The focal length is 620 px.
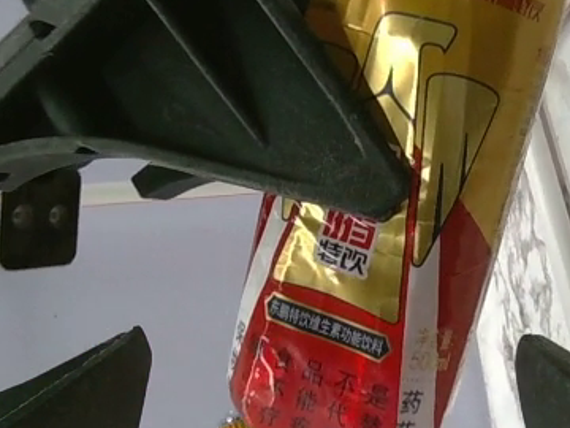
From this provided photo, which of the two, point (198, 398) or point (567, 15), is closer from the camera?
point (567, 15)

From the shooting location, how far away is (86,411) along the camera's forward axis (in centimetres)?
11.9

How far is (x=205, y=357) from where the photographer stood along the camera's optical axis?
722mm

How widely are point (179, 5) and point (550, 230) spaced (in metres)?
0.45

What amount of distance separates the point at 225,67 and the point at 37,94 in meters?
0.05

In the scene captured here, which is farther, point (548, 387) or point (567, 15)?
point (567, 15)

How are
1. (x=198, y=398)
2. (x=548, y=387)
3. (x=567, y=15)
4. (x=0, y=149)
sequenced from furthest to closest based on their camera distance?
(x=198, y=398) > (x=567, y=15) > (x=0, y=149) > (x=548, y=387)

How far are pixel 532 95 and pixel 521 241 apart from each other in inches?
20.01

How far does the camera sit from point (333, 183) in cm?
14.6

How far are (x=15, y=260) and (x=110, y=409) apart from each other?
4.86 inches

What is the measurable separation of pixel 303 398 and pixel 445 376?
0.126ft

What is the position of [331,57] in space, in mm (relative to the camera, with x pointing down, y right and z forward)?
(-37, 11, 151)

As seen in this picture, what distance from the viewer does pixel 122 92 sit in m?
0.17

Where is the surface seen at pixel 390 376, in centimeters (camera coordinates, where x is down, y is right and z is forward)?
(4.1, 2.7, 15.2)

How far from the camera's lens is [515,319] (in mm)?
636

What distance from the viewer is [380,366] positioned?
0.501ft

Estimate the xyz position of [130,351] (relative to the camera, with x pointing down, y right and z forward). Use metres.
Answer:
(0.031, -0.035, 0.144)

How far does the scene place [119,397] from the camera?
13.4 centimetres

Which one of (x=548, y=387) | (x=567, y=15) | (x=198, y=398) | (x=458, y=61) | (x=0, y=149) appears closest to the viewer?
(x=548, y=387)

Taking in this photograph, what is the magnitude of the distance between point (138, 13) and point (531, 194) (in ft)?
1.71

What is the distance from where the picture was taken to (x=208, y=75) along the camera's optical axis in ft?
0.50

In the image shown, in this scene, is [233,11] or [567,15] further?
[567,15]

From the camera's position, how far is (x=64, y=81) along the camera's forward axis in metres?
0.17
